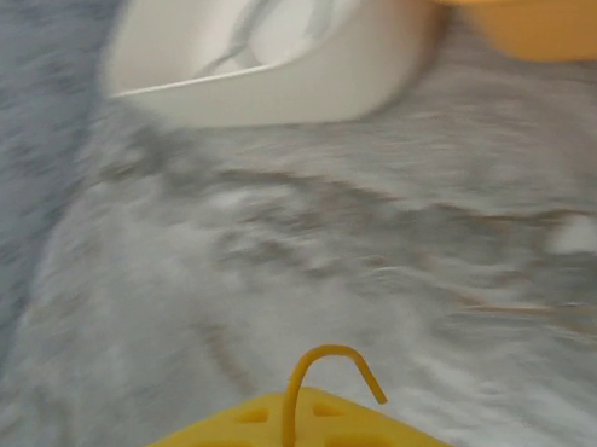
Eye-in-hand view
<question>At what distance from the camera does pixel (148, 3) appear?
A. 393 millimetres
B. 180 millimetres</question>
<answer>A</answer>
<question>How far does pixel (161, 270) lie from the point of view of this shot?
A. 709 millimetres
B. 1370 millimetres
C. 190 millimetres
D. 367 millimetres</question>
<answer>D</answer>
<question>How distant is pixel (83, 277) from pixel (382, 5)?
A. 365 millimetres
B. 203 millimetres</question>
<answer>A</answer>
